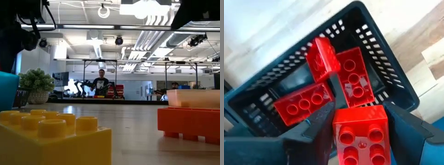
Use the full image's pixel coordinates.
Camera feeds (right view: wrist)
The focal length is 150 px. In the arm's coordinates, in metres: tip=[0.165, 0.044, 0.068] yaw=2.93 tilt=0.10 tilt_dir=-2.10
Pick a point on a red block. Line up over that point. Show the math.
Red block: pixel (361, 136)
Going straight down, the gripper lands at: (361, 109)
Error right in the image ≈ -0.003 m
Error up in the image ≈ -0.005 m
Image right, in the arm's axes = (cos(yaw), sin(yaw)) = (cos(2.93), sin(2.93)) = (-0.978, 0.210)
Image up, in the arm's axes = (-sin(yaw), cos(yaw)) = (-0.210, -0.978)
Move = error right × image right + error up × image up = -0.003 × (-0.978, 0.210) + (-0.005) × (-0.210, -0.978) = (0.004, 0.004) m
New position = tip + move = (0.165, 0.044) + (0.004, 0.004) = (0.169, 0.048) m
Distance to move = √(0.004² + 0.004²) = 0.006 m
Lined up already (within 0.02 m)? 0.006 < 0.02, so yes
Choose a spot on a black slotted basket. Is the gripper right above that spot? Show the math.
Black slotted basket: pixel (384, 44)
Going straight down, the gripper lands at: (361, 109)
Error right in the image ≈ 0.022 m
Error up in the image ≈ 0.046 m
Image right, in the arm's axes = (cos(yaw), sin(yaw)) = (cos(2.93), sin(2.93)) = (-0.978, 0.210)
Image up, in the arm's axes = (-sin(yaw), cos(yaw)) = (-0.210, -0.978)
Move = error right × image right + error up × image up = 0.022 × (-0.978, 0.210) + 0.046 × (-0.210, -0.978) = (-0.031, -0.040) m
New position = tip + move = (0.165, 0.044) + (-0.031, -0.040) = (0.134, 0.004) m
Distance to move = √((-0.031)² + (-0.040)²) = 0.051 m
Lined up (within 0.02 m)? 0.051 ≥ 0.02, so no
